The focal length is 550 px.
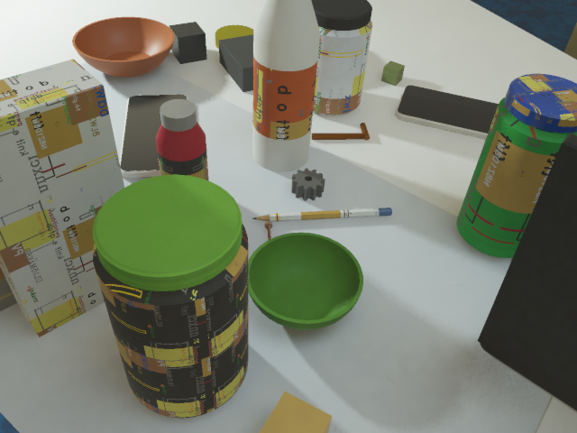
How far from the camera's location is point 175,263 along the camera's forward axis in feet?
0.902

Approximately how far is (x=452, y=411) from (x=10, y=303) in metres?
0.340

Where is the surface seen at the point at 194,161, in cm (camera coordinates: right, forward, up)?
(-8.3, 48.4, 4.8)

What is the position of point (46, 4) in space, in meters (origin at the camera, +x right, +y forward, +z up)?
(-0.361, 0.824, 0.316)

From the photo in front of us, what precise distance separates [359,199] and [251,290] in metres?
0.176

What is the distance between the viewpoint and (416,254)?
0.491m

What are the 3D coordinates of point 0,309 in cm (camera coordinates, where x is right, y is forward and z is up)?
(-22.1, 42.4, -7.2)

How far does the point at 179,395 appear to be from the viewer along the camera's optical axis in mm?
344

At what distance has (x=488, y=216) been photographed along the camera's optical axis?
1.522 ft

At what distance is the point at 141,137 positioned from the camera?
1.914 feet

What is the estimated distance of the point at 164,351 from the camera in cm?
31.0

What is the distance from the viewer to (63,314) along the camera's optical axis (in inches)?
16.27

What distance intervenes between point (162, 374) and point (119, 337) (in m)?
0.034

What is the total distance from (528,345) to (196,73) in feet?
1.678

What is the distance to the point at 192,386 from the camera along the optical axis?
1.113 feet

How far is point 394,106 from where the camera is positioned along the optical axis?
67.0cm
